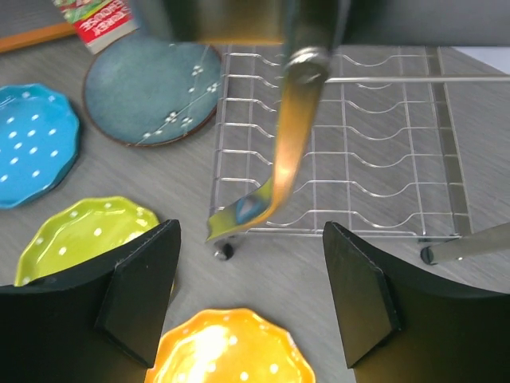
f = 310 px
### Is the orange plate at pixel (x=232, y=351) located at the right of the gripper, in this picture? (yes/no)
No

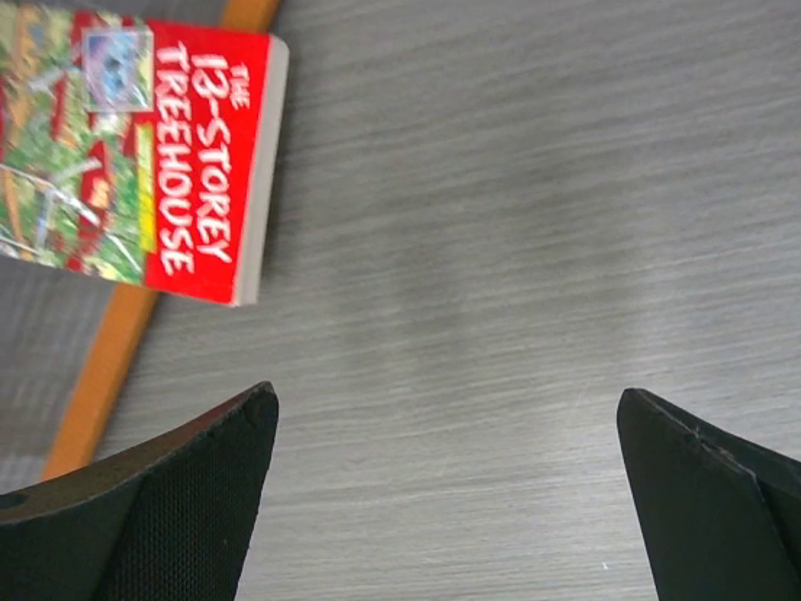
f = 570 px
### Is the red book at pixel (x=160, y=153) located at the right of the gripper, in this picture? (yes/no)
No

